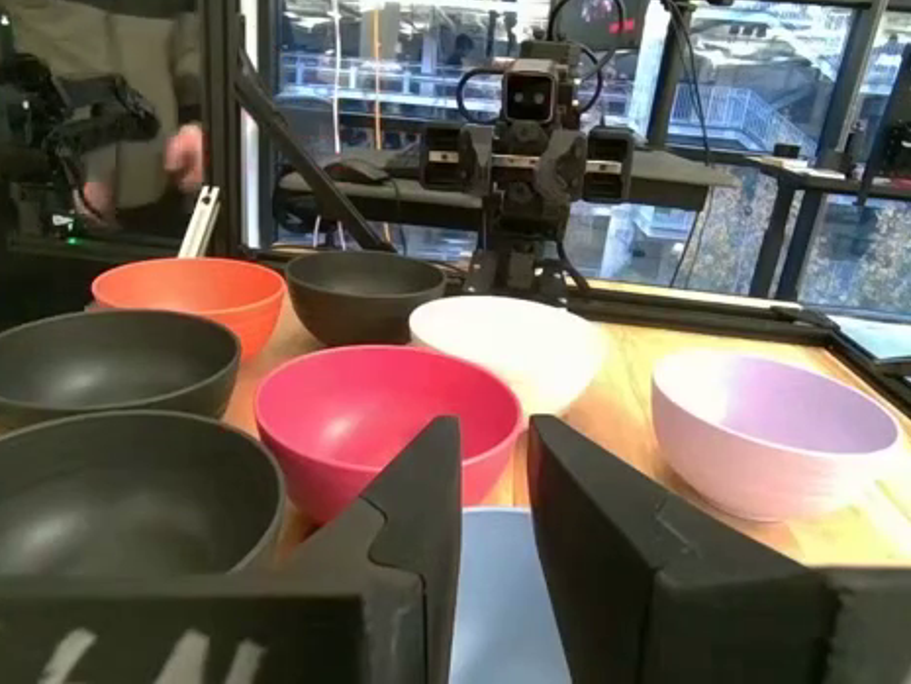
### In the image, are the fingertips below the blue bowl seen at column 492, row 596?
No.

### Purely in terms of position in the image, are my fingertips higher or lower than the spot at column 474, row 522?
Higher.

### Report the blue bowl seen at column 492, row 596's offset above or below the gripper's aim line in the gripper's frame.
15.2 cm down.

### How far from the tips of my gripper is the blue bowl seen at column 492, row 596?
19.8 cm.

